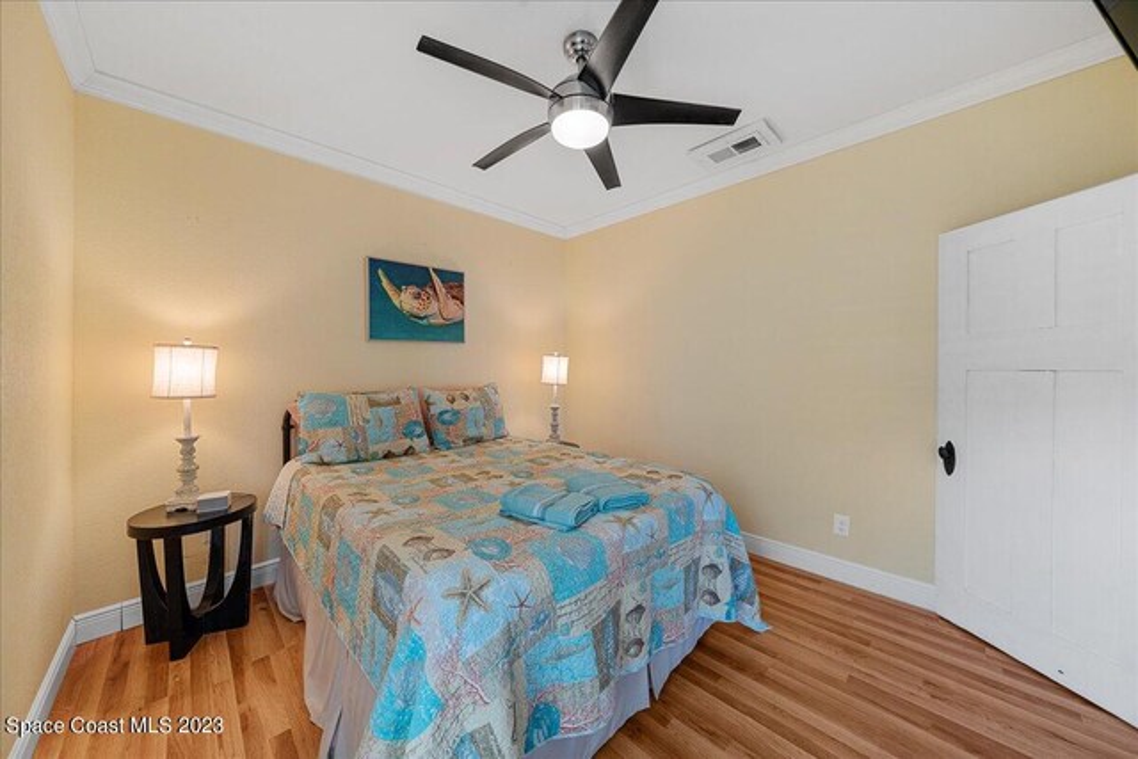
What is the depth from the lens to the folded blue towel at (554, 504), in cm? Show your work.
Edge pixels: (502, 495), (595, 514)
Real span parallel to the image plane: about 34.4 cm
Span in pixels = sqrt((595 - 502)^2 + (514 - 495)^2) = 95 px
Focal length: about 430 px
Distance = focal length * real span / span in pixels = 430 * 34.4 / 95 = 155.7 cm
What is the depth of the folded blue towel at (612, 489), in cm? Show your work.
Edge pixels: (570, 475), (643, 506)
Real span parallel to the image plane: about 32.3 cm
Span in pixels = sqrt((643 - 570)^2 + (506 - 475)^2) = 79 px
Distance = focal length * real span / span in pixels = 430 * 32.3 / 79 = 175.8 cm
